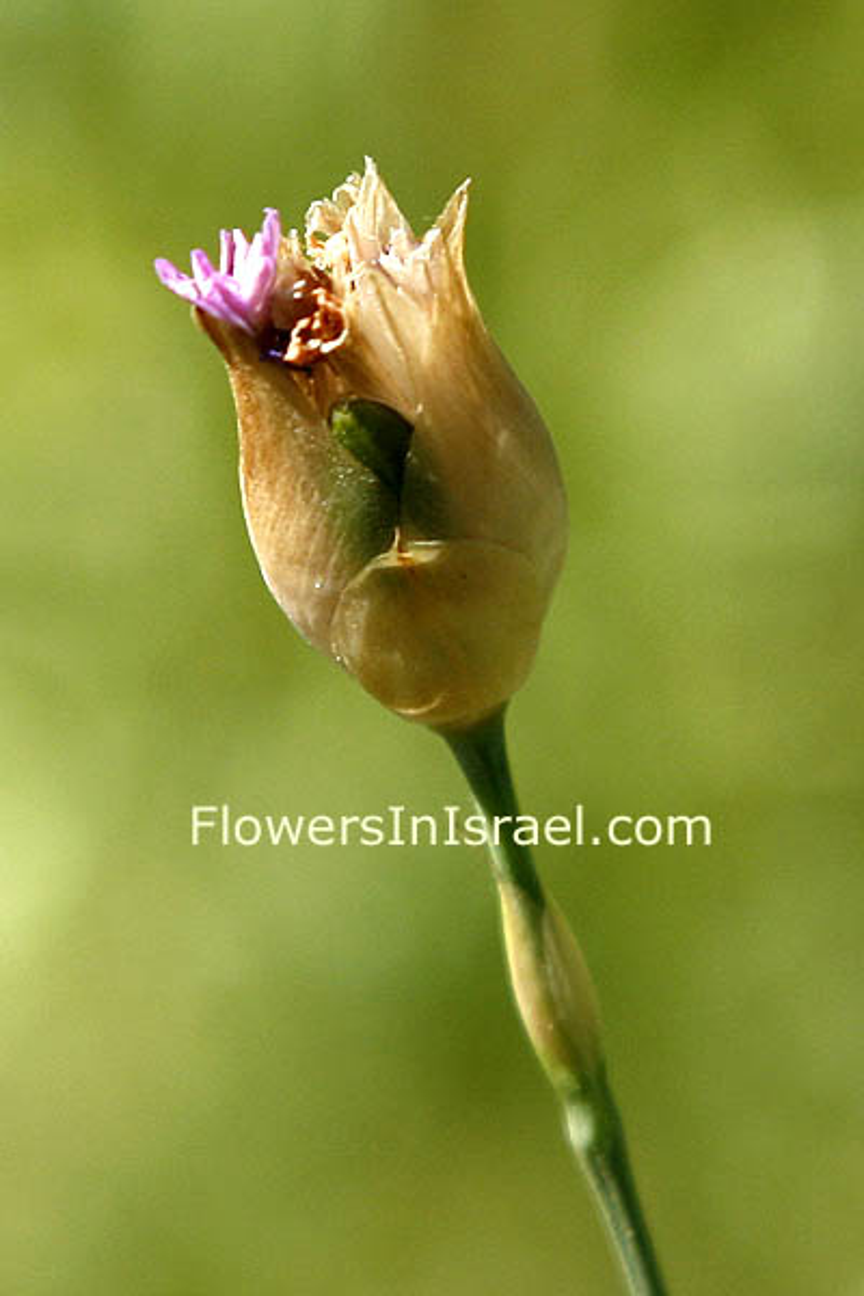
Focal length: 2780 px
**Question:** If you measured straight from the flower head at pixel (x=387, y=452) to the purple flower at pixel (x=232, y=275) with a ruler, what would you get? (Unit: metres) Just the number.
**Answer:** 0.007

**Question:** Quick check: width of the flower head at pixel (x=387, y=452)? (Unit: metres) Just the number.
**Answer:** 0.008

**Question:** Compute the depth of the purple flower at pixel (x=232, y=275) in camera coordinates. (Unit: metres) Just the number.
**Answer:** 0.077

